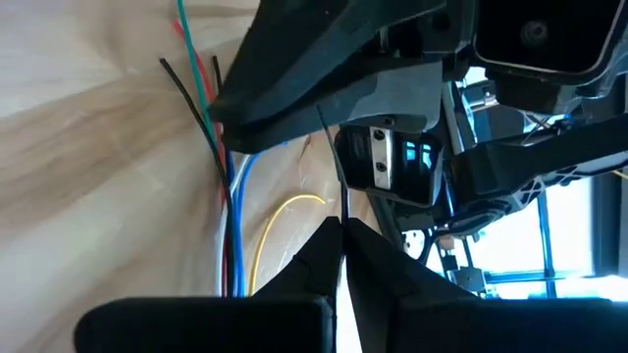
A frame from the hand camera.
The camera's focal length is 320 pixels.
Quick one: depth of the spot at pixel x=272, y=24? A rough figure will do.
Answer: 9 centimeters
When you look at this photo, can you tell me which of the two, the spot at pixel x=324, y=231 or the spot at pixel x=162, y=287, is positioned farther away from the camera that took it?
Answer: the spot at pixel x=162, y=287
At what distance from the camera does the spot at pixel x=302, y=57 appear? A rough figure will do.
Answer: 8 centimeters
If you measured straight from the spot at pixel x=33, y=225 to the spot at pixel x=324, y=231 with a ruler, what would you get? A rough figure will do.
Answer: 8 centimeters
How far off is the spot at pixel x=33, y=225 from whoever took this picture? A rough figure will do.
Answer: 9 centimeters
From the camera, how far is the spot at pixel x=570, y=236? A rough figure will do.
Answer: 305 centimeters
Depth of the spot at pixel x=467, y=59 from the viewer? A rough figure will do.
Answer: 13 centimeters
